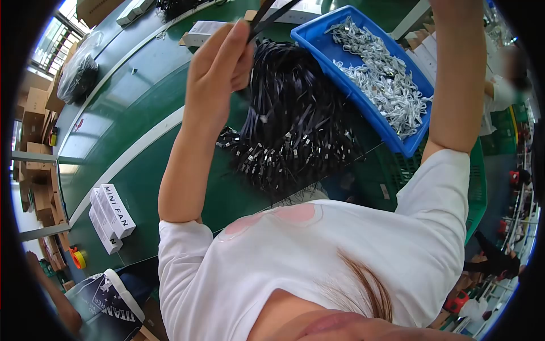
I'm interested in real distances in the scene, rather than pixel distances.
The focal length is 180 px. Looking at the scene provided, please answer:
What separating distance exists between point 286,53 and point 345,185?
973mm

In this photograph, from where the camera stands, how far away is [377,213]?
0.686ft

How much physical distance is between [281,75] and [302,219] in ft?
1.092

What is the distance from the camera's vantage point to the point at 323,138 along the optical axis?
0.379 m

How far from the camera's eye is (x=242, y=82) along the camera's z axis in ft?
0.593

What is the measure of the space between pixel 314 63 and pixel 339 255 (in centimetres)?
41.7

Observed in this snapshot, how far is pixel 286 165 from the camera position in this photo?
0.358 meters

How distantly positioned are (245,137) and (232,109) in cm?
8.0

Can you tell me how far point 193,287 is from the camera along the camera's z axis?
0.166 meters

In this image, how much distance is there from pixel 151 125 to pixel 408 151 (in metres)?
0.707

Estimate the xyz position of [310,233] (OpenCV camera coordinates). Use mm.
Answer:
(39, 87, 202)

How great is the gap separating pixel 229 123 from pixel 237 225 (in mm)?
249

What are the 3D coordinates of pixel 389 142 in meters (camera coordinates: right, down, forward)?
(0.282, -0.051, 0.381)

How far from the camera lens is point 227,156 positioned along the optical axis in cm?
40.2

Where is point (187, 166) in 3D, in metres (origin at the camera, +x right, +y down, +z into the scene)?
(-0.112, 0.004, 0.193)

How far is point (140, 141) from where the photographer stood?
1.334 feet

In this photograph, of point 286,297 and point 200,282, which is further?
point 200,282

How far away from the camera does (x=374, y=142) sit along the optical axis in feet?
1.350

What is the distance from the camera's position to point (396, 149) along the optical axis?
1.193 ft
